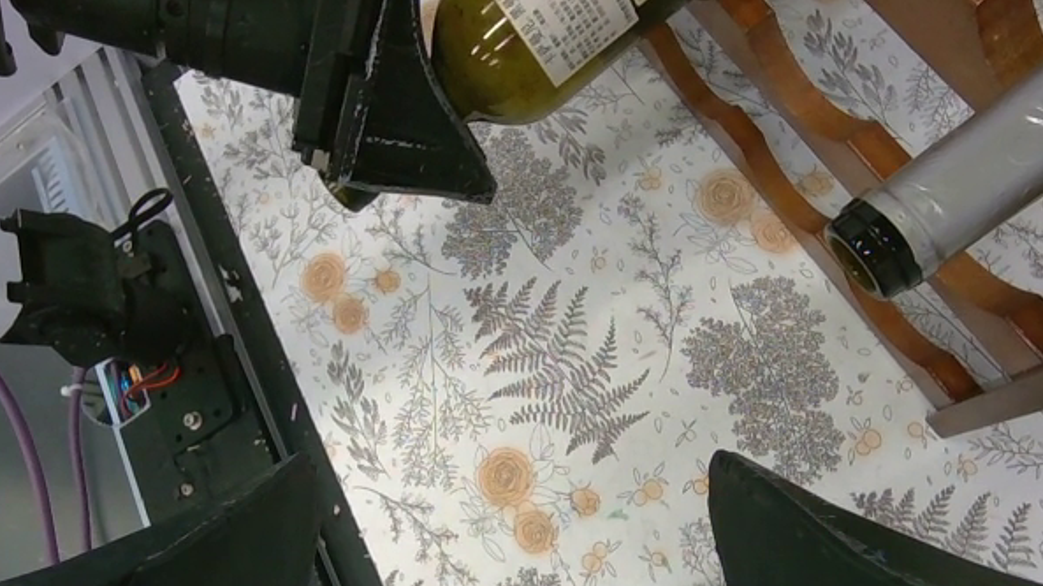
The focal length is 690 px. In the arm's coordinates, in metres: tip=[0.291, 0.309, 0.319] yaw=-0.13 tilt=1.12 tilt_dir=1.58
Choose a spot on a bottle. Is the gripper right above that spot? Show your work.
Bottle: pixel (1010, 155)
Spot straight below the gripper: (654, 520)
Offset right in the image ~ 0.119 m
Offset up in the image ~ 0.077 m
Image right, in the arm's axes = (cos(yaw), sin(yaw)) = (cos(-0.13), sin(-0.13)) = (0.992, -0.130)
Image up, in the arm's axes = (-sin(yaw), cos(yaw)) = (0.130, 0.992)
Move = offset right * image right + offset up * image up = 0.119 * (0.992, -0.130) + 0.077 * (0.130, 0.992) = (0.128, 0.061) m
Goal = tip + move = (0.291, 0.309) + (0.128, 0.061) = (0.419, 0.370) m
Distance to move = sqrt(0.128**2 + 0.061**2) = 0.142 m
Lined up (within 0.02 m)? 0.142 >= 0.02, so no
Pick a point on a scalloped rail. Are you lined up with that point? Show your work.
Scalloped rail: pixel (936, 372)
Spot straight below the gripper: (654, 520)
Offset right in the image ~ 0.158 m
Offset up in the image ~ 0.072 m
Image right, in the arm's axes = (cos(yaw), sin(yaw)) = (cos(-0.13), sin(-0.13)) = (0.992, -0.130)
Image up, in the arm's axes = (-sin(yaw), cos(yaw)) = (0.130, 0.992)
Move = offset right * image right + offset up * image up = 0.158 * (0.992, -0.130) + 0.072 * (0.130, 0.992) = (0.166, 0.051) m
Goal = tip + move = (0.291, 0.309) + (0.166, 0.051) = (0.457, 0.360) m
Distance to move = sqrt(0.166**2 + 0.051**2) = 0.174 m
Lined up (within 0.02 m)? 0.174 >= 0.02, so no
